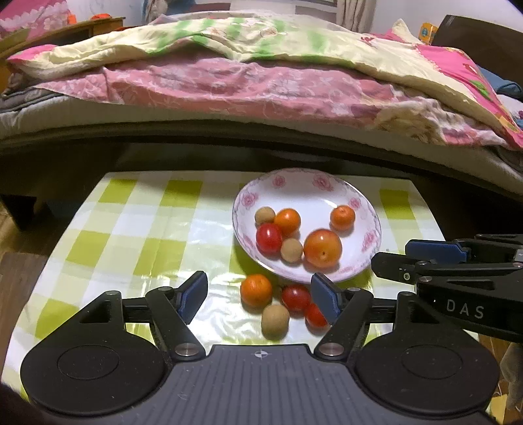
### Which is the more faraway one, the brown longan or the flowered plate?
The flowered plate, I'd say.

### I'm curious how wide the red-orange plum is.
Close to 0.042 m.

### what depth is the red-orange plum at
The red-orange plum sits about 0.250 m away.

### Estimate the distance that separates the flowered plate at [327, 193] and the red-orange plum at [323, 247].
My estimate is 0.121 m.

